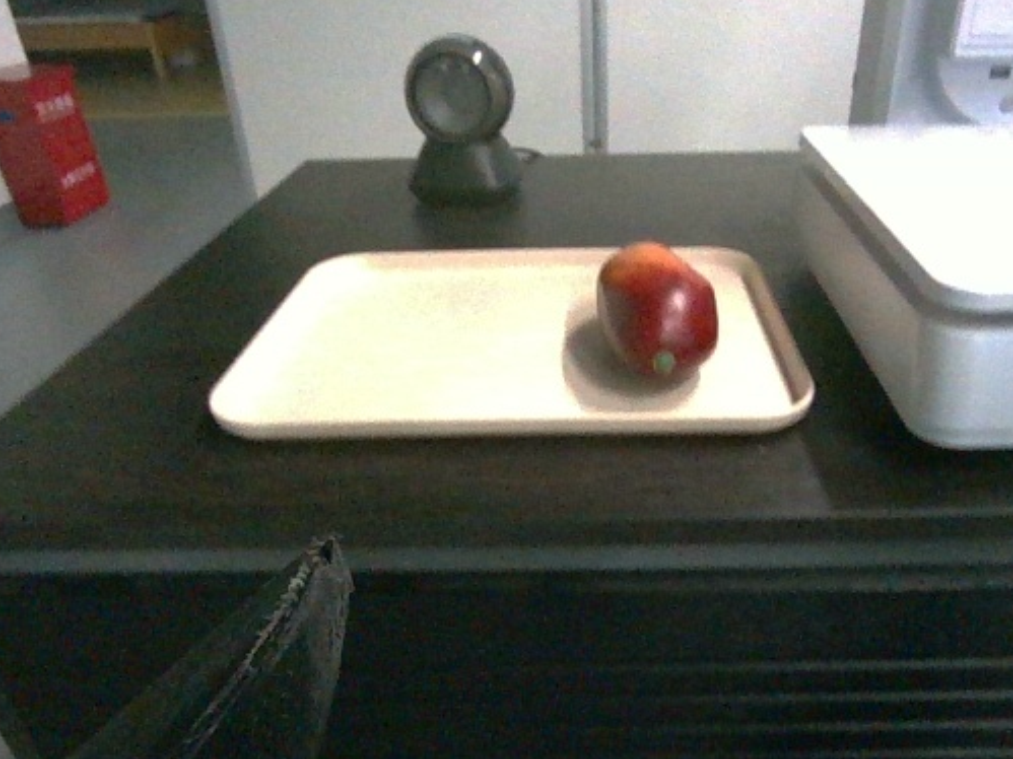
1. width check, the dark red mango vs 4 inches: is it wider
Answer yes or no.
No
2. Work out whether the dark red mango or the beige tray is the more distant one.
The beige tray
3. How far into the scene is the round black scanner, counting from the camera?
About 27.4 inches
